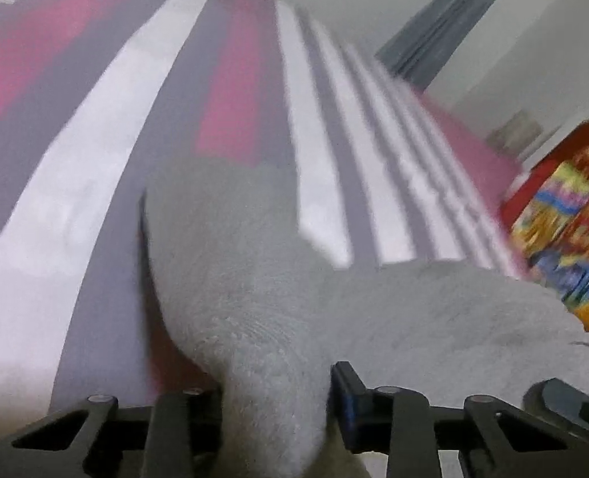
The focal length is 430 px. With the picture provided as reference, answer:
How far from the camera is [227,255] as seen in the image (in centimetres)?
18.7

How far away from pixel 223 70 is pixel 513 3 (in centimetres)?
188.1

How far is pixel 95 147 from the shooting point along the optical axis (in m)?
0.274

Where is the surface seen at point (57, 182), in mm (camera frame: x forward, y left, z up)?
(237, 149, 38)

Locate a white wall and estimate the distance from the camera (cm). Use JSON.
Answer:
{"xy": [548, 44], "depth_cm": 161.3}

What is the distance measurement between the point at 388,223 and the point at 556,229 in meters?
0.552

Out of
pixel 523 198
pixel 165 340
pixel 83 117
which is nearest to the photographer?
pixel 165 340

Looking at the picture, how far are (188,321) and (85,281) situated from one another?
8.2cm

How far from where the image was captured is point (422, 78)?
6.022 ft

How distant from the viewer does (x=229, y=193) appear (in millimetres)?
228

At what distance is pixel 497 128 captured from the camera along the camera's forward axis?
169.0cm

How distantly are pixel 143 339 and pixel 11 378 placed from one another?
0.072 meters

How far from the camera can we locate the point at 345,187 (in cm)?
46.0

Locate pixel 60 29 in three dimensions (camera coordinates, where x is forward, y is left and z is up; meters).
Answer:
(0.339, 0.230, 0.214)

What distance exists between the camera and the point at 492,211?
0.828 metres

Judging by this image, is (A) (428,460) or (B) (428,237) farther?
(B) (428,237)

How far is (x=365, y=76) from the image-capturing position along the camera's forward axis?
89.9 centimetres

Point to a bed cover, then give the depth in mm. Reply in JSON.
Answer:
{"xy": [5, 149], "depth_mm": 224}
